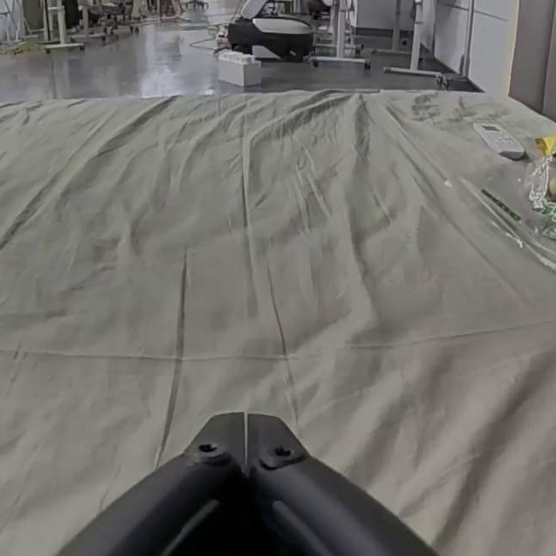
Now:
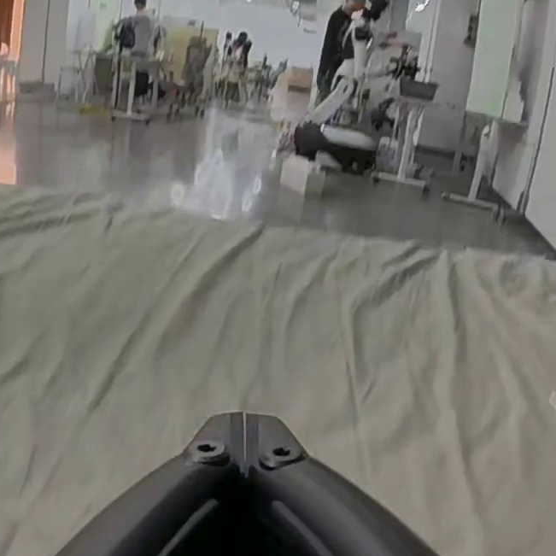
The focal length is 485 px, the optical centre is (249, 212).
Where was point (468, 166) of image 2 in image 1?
[407, 39]
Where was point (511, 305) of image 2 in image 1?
[420, 126]
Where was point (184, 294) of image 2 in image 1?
[90, 155]
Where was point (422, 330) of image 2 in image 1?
[322, 151]
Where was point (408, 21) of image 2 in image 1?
out of view
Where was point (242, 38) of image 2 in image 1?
out of view
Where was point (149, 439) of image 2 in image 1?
[46, 262]
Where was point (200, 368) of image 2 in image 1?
[99, 204]
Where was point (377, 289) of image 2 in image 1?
[280, 126]
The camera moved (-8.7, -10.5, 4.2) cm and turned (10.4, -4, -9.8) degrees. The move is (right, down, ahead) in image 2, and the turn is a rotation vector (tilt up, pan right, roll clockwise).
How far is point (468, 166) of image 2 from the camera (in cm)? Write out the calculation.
Same point in image 1: (407, 39)
Lens distortion: too large to triangulate
Depth ≈ 498.3 cm
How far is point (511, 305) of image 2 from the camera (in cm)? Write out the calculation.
Same point in image 1: (420, 126)
Lens distortion: too large to triangulate
Depth ≈ 73.5 cm
